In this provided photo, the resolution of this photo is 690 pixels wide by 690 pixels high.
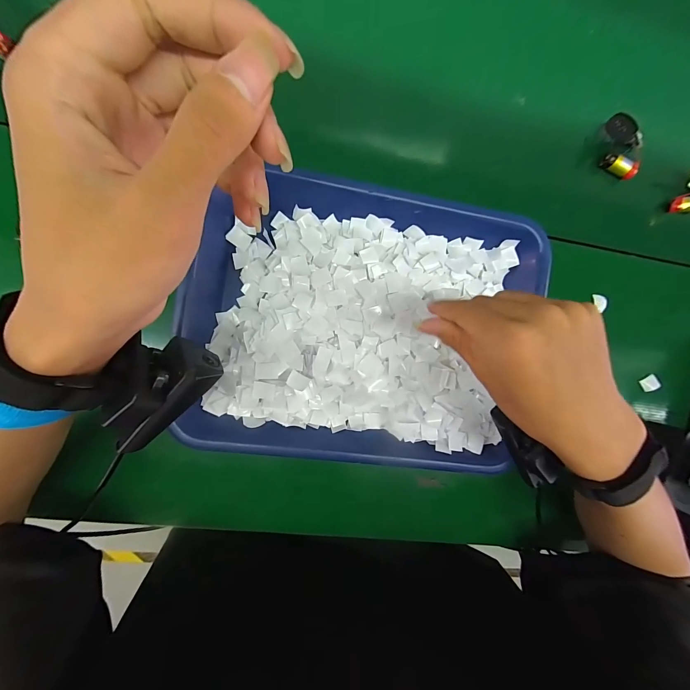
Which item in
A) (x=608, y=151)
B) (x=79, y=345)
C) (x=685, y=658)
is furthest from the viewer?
(x=608, y=151)

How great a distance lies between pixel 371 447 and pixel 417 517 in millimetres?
124

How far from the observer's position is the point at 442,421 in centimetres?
29.3

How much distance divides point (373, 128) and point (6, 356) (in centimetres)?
84.0

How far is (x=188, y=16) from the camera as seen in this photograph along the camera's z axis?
94 millimetres

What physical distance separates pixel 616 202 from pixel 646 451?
40.7cm

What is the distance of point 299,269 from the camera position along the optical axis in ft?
0.95

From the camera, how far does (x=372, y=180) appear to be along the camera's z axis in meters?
0.80

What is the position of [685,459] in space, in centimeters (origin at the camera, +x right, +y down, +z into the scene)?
(33.9, 11.4, 30.6)

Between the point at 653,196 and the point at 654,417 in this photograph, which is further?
the point at 654,417

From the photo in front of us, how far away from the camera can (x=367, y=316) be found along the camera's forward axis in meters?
0.29

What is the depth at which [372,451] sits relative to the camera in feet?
0.97

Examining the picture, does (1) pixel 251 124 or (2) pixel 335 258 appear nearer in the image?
(1) pixel 251 124

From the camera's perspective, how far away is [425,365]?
0.996 ft

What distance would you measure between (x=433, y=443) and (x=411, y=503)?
101 mm

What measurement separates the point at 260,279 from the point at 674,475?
1.494 ft

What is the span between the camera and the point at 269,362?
28.3cm

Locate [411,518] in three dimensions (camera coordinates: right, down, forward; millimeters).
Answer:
(75, 197, 348)

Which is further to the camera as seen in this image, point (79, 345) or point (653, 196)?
point (653, 196)

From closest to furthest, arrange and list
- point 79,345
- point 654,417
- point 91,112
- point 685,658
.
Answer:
1. point 91,112
2. point 79,345
3. point 685,658
4. point 654,417

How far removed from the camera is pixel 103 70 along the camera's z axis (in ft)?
0.31

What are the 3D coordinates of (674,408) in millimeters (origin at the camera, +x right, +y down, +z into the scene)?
(413, 80, 385)

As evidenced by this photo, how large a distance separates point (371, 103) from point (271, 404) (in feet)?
2.50
